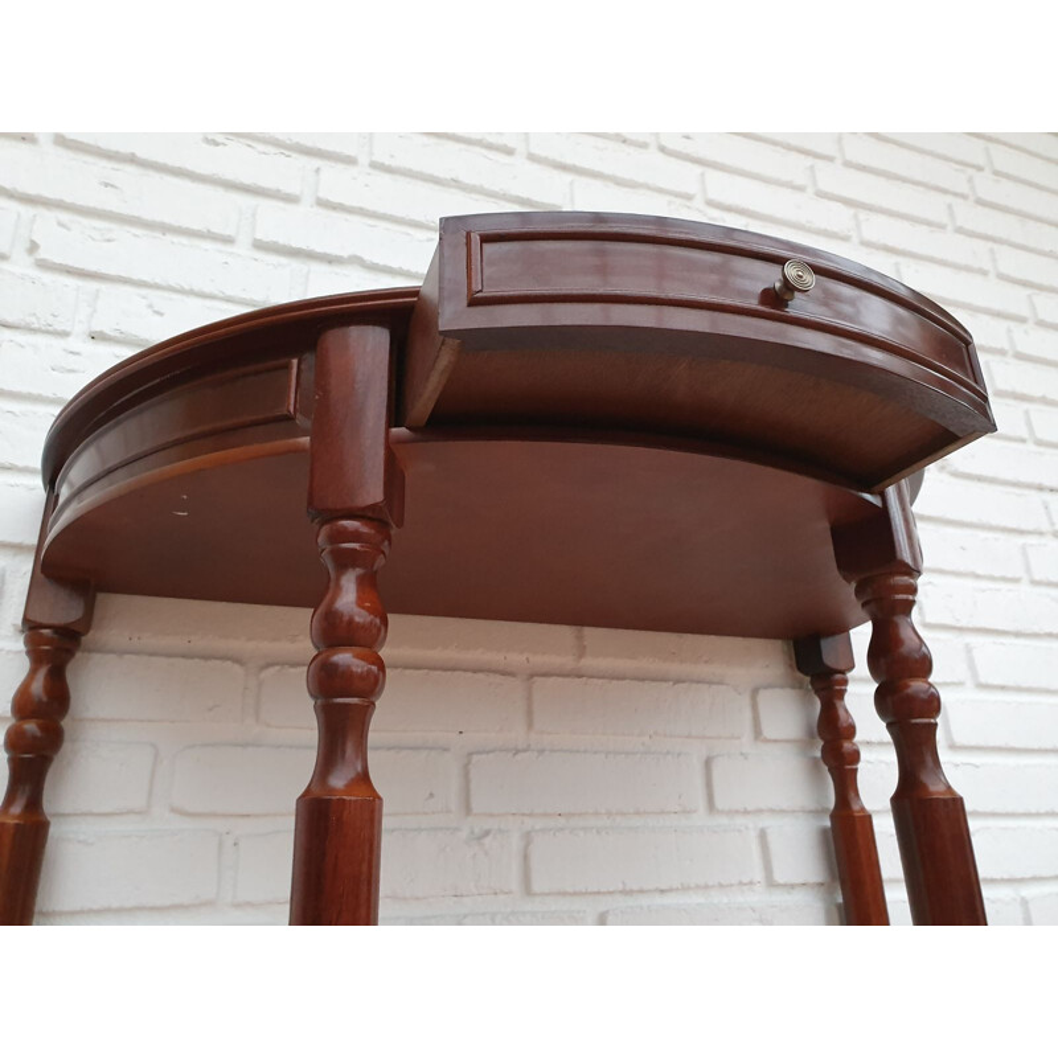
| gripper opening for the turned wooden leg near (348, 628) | 41 millimeters |
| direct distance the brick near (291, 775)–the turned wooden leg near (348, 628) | 395 millimeters |
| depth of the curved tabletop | 946 millimeters |
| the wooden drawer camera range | 895 millimeters |
